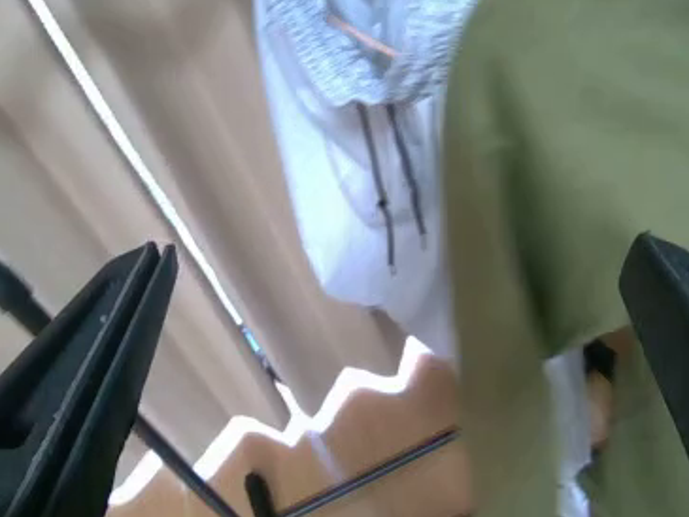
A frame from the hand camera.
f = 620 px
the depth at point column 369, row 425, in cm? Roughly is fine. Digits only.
120
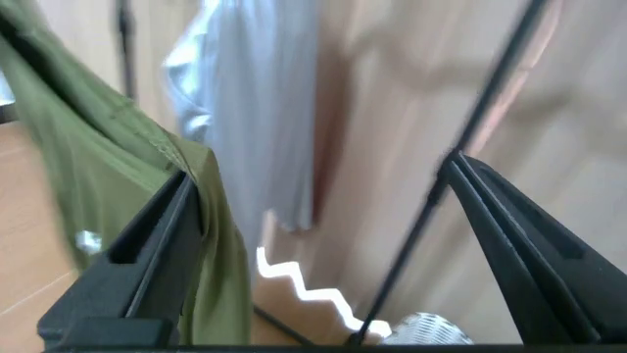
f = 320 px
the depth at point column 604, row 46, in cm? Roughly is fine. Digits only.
47
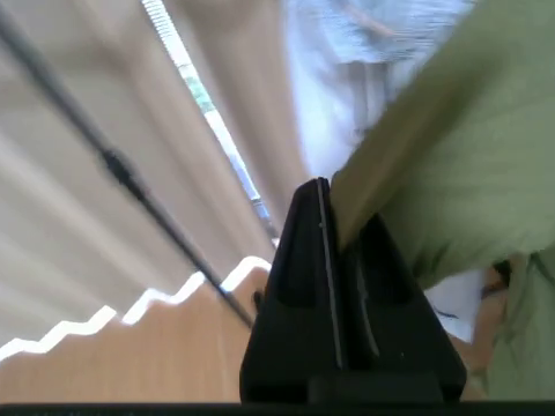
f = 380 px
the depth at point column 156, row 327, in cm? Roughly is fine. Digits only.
126
